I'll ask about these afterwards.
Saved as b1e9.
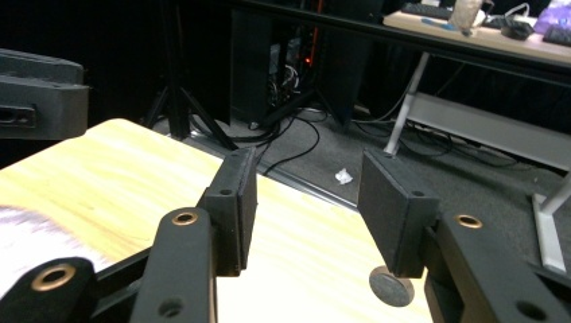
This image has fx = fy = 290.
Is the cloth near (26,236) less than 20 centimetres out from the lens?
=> No
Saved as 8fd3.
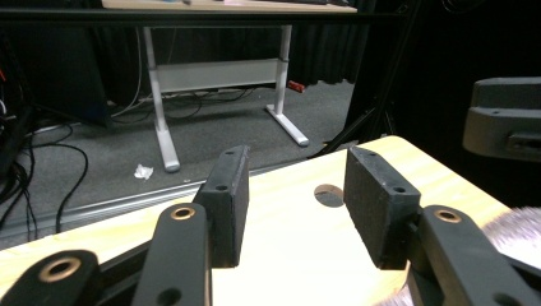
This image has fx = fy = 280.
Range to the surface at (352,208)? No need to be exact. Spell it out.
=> Ten centimetres
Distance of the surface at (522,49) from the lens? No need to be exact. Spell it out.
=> Ninety-nine centimetres
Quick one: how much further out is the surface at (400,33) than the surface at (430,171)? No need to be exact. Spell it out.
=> Seventy-six centimetres
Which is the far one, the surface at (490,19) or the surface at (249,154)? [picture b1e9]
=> The surface at (490,19)
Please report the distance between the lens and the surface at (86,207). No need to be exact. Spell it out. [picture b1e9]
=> Thirty-nine centimetres
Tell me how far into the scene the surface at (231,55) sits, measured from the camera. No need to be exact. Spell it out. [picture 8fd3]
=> One hundred ninety-four centimetres
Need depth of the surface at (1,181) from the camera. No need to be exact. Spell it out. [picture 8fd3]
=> One hundred twenty centimetres
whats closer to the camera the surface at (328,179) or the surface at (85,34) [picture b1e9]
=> The surface at (85,34)
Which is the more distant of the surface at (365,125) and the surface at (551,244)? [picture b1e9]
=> The surface at (365,125)
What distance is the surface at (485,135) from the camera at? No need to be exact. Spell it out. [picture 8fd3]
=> Fourteen centimetres
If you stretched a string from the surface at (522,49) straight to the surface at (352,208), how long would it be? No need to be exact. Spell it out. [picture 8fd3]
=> One hundred thirty-one centimetres
